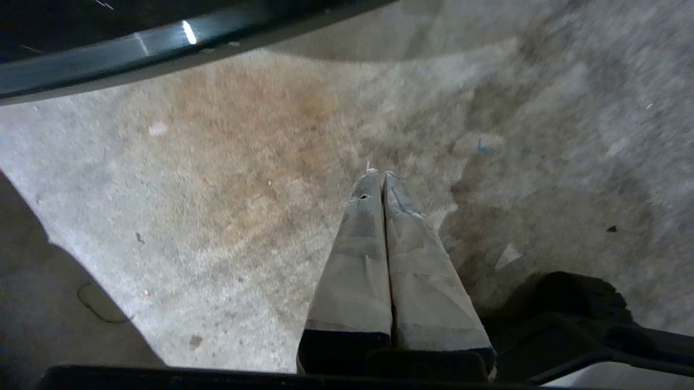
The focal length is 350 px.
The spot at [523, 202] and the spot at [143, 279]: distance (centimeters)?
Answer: 60.0 cm.
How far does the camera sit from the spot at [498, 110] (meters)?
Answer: 0.491 m.
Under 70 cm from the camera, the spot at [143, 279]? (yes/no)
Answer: Yes.
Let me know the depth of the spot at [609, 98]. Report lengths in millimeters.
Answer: 485 mm.
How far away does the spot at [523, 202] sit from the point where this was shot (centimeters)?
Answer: 51.9 cm.
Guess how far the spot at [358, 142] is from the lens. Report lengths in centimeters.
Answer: 50.4 cm.
